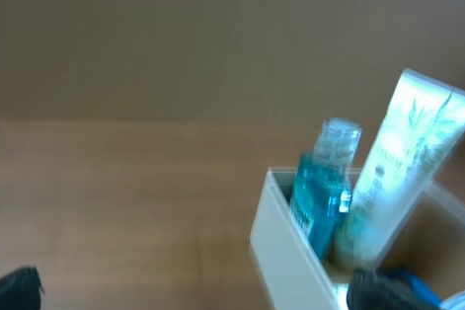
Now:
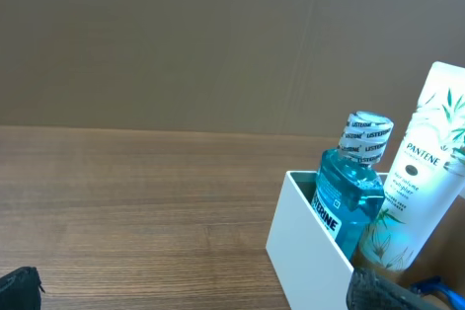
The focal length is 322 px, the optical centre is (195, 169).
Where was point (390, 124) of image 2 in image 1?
[357, 134]
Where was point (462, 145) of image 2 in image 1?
[422, 153]
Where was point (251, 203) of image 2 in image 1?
[237, 197]
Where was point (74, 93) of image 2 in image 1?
[67, 88]
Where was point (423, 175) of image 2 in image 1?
[388, 176]
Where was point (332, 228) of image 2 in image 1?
[306, 225]
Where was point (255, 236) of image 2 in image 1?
[241, 228]
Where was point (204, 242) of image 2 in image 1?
[193, 235]
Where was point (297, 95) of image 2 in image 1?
[285, 88]
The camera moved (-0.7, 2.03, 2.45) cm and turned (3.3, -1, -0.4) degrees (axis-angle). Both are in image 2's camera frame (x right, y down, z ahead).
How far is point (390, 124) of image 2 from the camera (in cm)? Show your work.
Match in image 1: (357, 134)
Lens distortion: small
Corrected for the turn = (357, 134) rotated by (-3.3, 1, 0.4) degrees = (364, 154)
Disparity in y = 154 - 124 = 30 px
Pixels from centre = 154 - 169 = -15 px
Depth = (focal length * move down - pixels from centre * move ahead) / disparity = (322 * 2.03 - (-15) * 2.45) / 30 = (653.66 - (-36.75)) / 30 = 690.41 / 30 = 23.0 cm
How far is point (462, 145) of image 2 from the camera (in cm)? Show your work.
Match in image 1: (422, 153)
Lens distortion: small
Corrected for the turn = (422, 153) rotated by (-3.3, 1, 0.4) degrees = (430, 173)
Disparity in x = 430 - 462 = -32 px
Pixels from centre = 430 - 195 = 235 px
Depth = (focal length * move right - pixels from centre * move ahead) / disparity = (322 * (-0.7) - 235 * 2.45) / (-32) = (-225.4 - 575.75) / (-32) = -801.15 / (-32) = 25.0 cm
